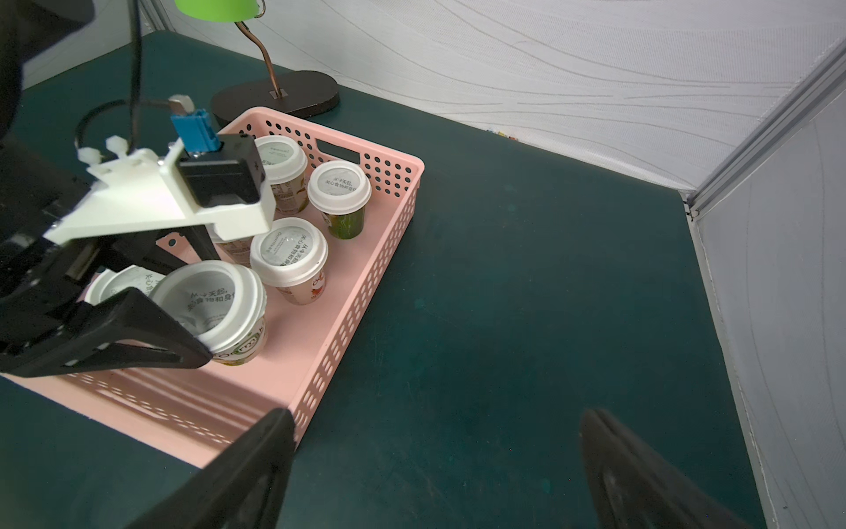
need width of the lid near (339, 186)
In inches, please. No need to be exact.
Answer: I'd put it at 3 in.
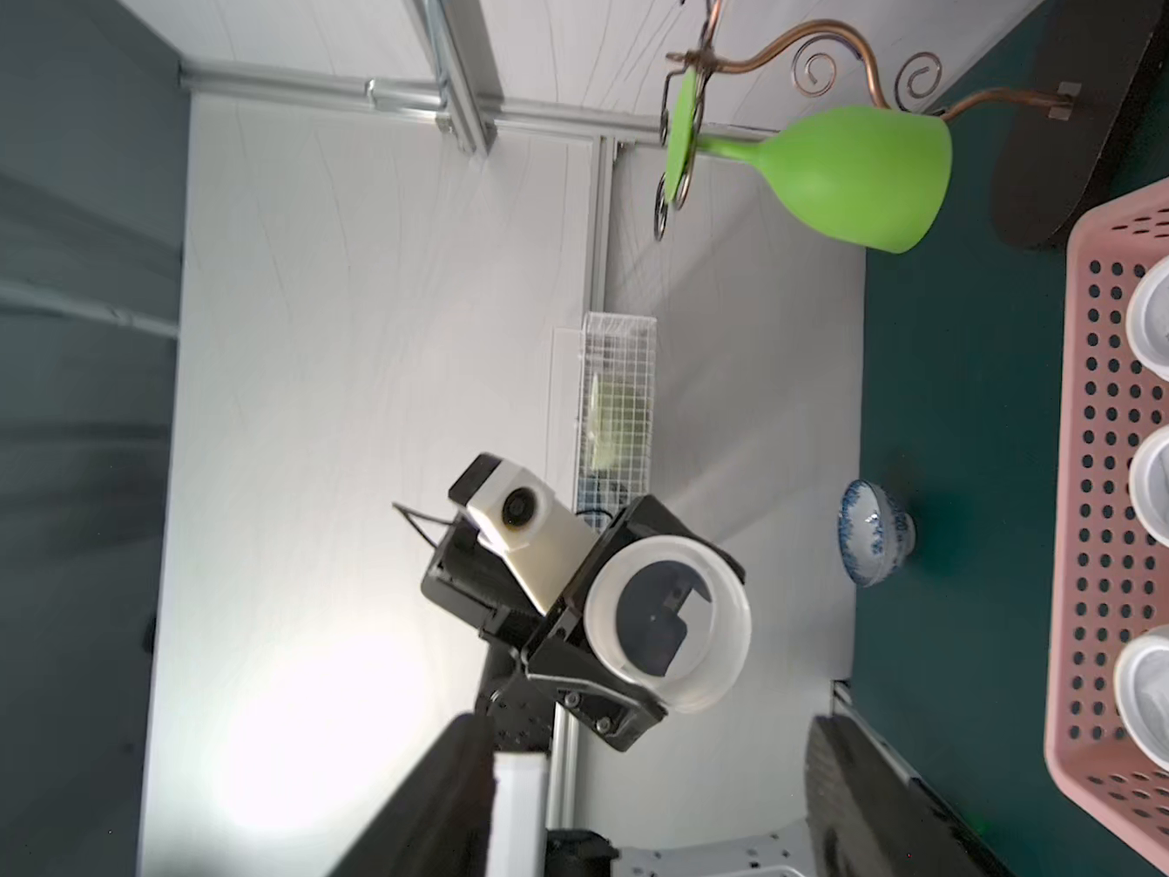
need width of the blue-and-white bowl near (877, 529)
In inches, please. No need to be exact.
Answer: I'd put it at 4 in.
